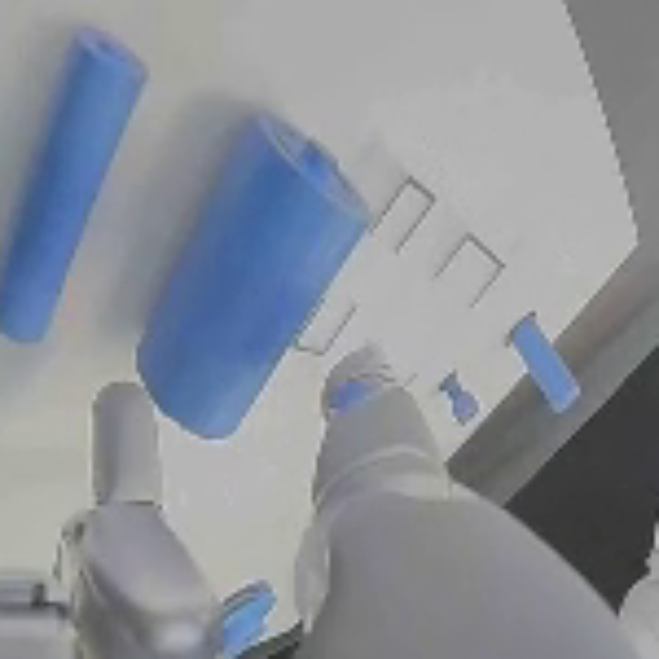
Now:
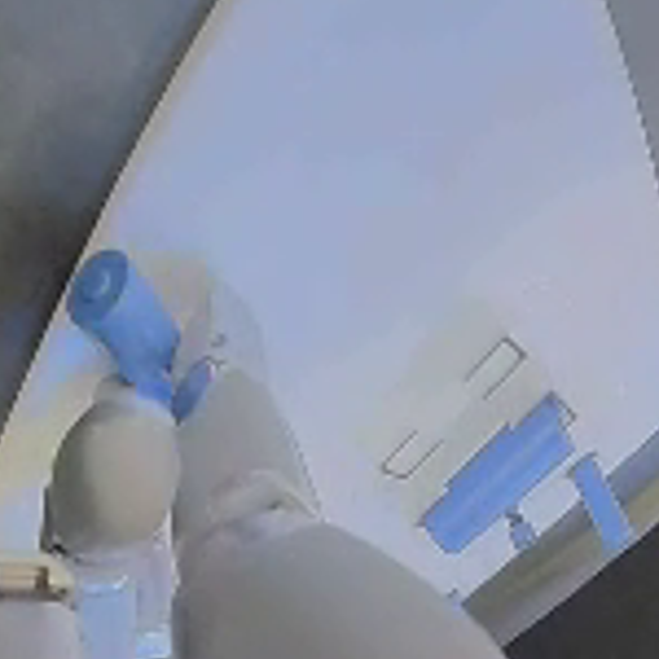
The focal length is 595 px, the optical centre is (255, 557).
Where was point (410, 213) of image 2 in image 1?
[281, 48]
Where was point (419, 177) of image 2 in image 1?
[284, 6]
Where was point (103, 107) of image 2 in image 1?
out of view
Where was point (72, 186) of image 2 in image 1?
out of view
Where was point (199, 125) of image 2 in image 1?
out of view
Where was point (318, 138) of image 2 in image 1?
out of view
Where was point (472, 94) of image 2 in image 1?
out of view
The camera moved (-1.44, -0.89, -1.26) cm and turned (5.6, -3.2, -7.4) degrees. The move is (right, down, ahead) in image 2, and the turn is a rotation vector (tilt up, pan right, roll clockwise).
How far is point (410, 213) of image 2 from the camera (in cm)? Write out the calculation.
Match in image 1: (281, 48)
Lens distortion: too large to triangulate
Estimated depth ≈ 12.8 cm
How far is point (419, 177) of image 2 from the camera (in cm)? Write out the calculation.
Match in image 1: (284, 6)
Lens distortion: too large to triangulate
Estimated depth ≈ 12.1 cm
